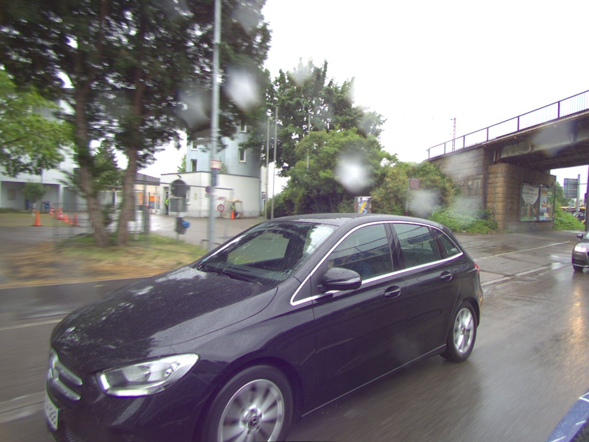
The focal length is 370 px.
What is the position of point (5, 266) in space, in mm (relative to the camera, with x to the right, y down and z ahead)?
(-5764, 882, 7358)

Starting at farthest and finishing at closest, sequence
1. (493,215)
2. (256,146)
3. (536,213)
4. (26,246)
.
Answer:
1. (256,146)
2. (536,213)
3. (493,215)
4. (26,246)

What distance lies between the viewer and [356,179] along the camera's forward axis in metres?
19.7

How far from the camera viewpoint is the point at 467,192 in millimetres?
28686

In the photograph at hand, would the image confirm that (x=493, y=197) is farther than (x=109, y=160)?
Yes

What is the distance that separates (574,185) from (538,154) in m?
27.6

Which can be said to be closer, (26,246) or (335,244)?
(335,244)

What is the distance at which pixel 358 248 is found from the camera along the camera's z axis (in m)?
3.55

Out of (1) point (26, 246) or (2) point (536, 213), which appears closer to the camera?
(1) point (26, 246)

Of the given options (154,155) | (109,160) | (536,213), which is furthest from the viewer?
(536,213)

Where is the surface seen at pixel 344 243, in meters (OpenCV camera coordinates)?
(0.39, 0.17, 2.91)

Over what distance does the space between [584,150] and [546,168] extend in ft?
30.1

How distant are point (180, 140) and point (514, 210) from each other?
75.4 ft

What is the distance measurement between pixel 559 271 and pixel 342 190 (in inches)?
440

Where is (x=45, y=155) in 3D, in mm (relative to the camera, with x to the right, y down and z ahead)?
(-12399, -3152, 18254)

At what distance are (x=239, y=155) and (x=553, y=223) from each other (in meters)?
29.6

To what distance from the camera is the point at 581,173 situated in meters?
44.9

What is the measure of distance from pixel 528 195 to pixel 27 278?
1169 inches

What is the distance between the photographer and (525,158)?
26064mm

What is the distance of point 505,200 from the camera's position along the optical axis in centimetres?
2474

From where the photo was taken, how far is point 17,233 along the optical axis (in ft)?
45.5

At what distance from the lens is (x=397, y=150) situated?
893 inches

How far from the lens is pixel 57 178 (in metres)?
9.29
